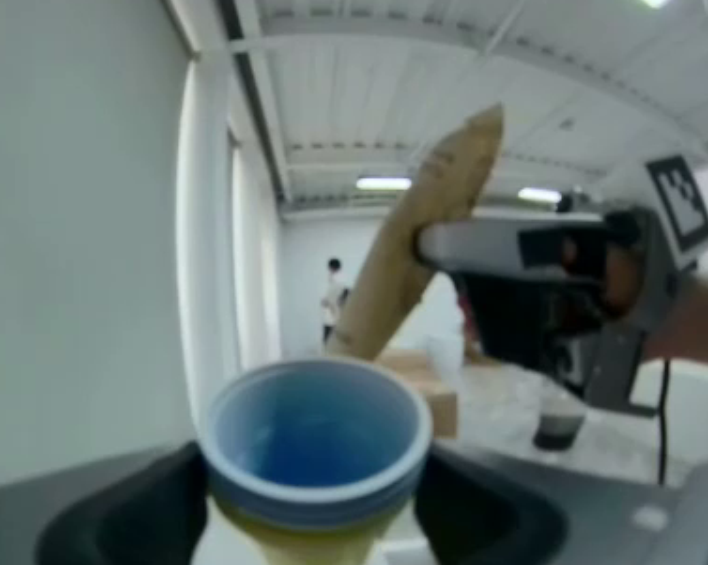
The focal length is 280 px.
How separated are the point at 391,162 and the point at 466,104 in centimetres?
100.7

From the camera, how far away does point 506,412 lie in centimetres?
247.7

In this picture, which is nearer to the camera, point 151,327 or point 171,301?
point 151,327

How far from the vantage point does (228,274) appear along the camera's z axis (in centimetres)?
122.8

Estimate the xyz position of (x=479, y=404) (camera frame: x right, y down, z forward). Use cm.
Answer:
(133.3, 123.8, 272.8)

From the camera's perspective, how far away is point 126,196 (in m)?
0.704

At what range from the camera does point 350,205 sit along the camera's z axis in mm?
4193

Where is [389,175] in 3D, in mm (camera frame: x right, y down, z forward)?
(448, -1296, 3376)

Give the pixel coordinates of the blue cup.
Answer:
(316, 449)

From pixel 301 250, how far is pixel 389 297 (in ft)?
13.309

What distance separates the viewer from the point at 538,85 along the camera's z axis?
2031 mm

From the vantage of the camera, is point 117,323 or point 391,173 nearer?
point 117,323

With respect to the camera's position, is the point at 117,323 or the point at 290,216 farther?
the point at 290,216

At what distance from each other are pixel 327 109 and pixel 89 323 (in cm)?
248.9

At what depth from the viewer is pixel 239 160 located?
6.826 ft

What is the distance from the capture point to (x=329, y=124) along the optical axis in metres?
2.564

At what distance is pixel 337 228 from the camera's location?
4.243 m

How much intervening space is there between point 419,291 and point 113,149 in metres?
0.957
